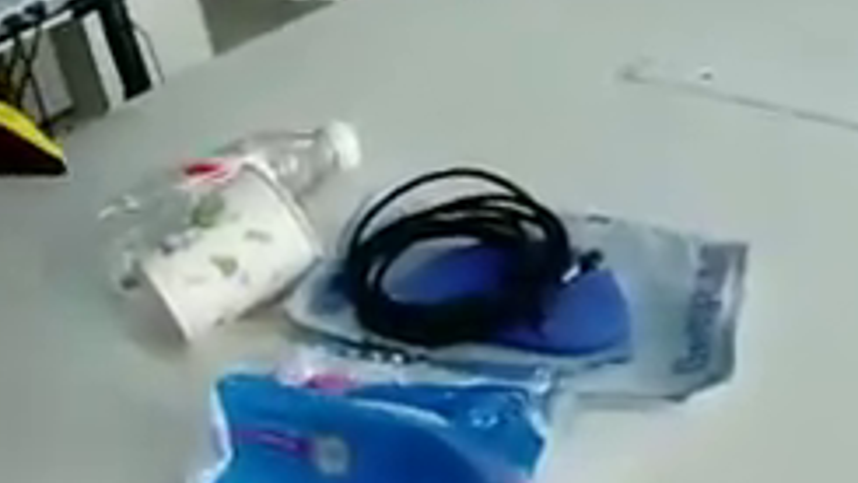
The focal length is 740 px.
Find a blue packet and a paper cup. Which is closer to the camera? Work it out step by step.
Blue packet: pixel (379, 477), depth ≈ 26.1 cm
Paper cup: pixel (246, 250), depth ≈ 35.9 cm
Compare the depths: 26.1 < 35.9
Closer to the camera: blue packet
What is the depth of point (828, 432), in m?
0.257
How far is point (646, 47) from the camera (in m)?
0.615
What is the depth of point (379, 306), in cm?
34.6
